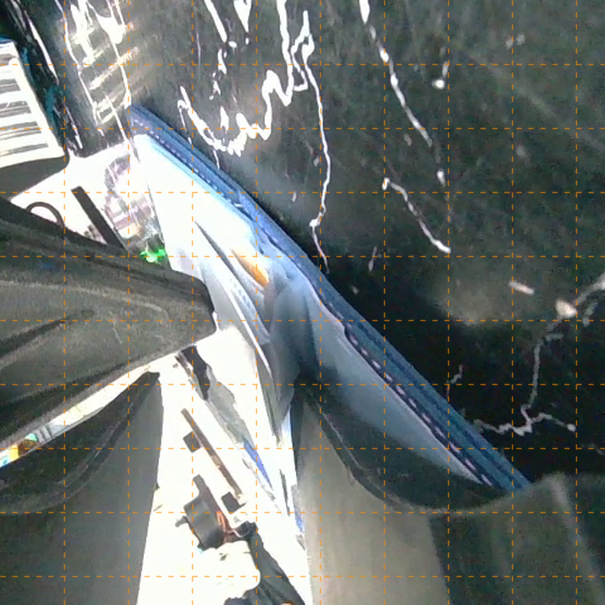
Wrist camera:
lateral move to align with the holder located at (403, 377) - right by 3.1 centimetres
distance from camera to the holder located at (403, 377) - 9.4 centimetres
